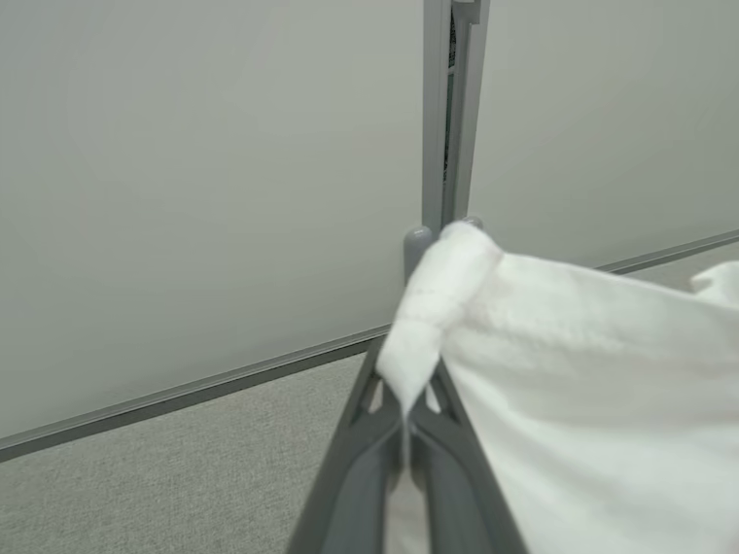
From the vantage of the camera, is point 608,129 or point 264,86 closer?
point 264,86

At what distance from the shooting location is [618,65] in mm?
566

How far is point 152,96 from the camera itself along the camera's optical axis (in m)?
0.442

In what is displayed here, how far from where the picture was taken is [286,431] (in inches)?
10.51

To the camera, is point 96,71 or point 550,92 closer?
point 96,71

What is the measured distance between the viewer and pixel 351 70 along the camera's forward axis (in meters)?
0.483

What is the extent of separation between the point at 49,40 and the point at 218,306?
0.299m

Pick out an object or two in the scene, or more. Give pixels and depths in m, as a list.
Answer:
- grey post (437, 89): 0.524 m

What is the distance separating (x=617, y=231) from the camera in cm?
74.5

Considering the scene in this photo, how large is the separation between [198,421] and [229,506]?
0.207ft

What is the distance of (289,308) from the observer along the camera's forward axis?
62.4 centimetres

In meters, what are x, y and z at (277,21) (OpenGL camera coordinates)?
(-0.079, 0.222, -0.439)

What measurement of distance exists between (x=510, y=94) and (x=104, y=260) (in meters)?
0.473

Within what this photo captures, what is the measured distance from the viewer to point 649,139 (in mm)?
651

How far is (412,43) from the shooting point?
487 mm

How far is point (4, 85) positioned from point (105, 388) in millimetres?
354

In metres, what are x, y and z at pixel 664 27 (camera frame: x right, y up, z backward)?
(0.354, 0.301, -0.555)

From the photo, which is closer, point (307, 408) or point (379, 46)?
point (307, 408)
